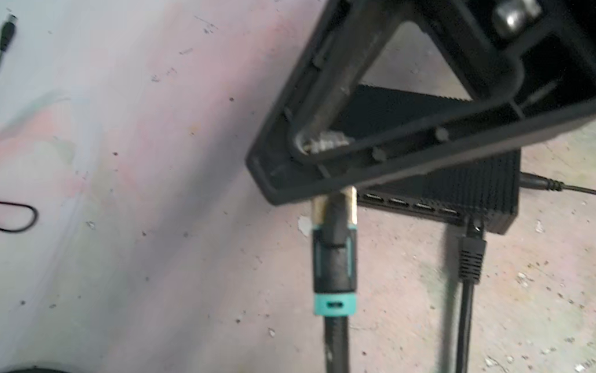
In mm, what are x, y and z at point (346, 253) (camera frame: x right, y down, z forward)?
(12, 15, 93)

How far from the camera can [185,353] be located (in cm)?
22.3

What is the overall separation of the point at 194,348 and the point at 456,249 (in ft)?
0.506

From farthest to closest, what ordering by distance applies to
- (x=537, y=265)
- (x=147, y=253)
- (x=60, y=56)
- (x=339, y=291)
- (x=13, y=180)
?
(x=60, y=56), (x=13, y=180), (x=147, y=253), (x=537, y=265), (x=339, y=291)

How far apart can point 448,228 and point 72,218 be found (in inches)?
9.30

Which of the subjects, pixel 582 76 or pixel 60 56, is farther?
pixel 60 56

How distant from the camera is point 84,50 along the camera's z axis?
1.099 ft

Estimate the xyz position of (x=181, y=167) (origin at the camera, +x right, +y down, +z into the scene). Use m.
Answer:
(-0.075, -0.012, 0.272)

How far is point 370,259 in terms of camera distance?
0.726ft

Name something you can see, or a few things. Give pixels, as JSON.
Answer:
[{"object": "plug", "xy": [333, 252]}]

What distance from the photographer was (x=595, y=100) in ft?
0.195

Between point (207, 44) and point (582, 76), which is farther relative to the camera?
point (207, 44)

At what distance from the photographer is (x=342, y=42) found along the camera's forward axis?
85 millimetres

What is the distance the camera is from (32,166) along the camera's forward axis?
295 mm

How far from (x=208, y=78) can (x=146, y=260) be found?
0.418ft

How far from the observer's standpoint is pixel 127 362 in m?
0.228

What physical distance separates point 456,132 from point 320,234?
0.126 ft

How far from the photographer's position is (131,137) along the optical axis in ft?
0.952
